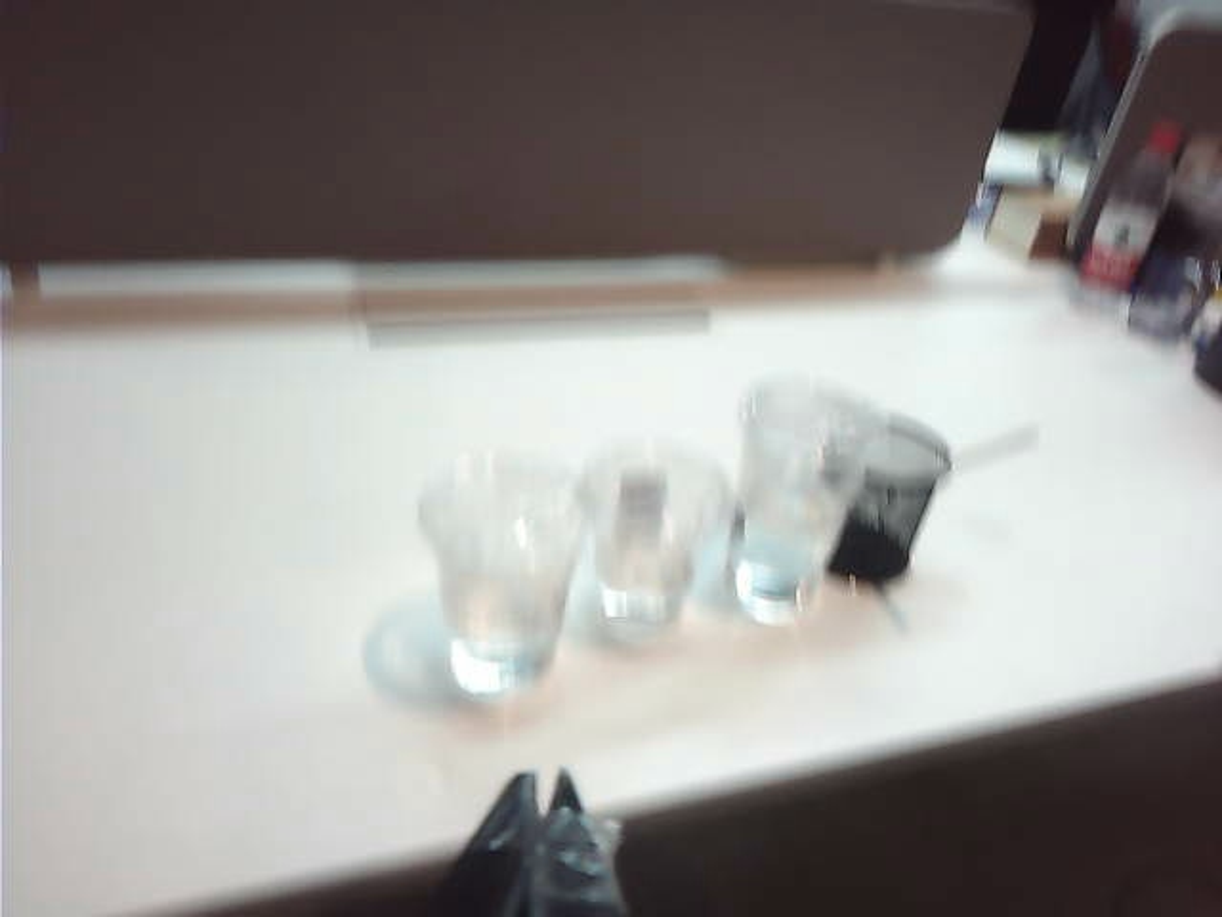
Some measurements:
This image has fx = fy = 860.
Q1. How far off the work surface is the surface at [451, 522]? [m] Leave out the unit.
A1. 0.123

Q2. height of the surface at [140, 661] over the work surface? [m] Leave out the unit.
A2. 0.000

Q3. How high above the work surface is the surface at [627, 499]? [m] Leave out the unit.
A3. 0.103

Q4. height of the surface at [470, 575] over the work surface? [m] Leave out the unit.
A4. 0.104

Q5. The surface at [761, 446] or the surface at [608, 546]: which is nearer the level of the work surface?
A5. surface at [608, 546]

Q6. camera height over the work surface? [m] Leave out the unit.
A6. 0.413

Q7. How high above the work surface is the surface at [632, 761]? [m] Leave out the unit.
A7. 0.000

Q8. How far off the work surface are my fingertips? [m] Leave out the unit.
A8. 0.328

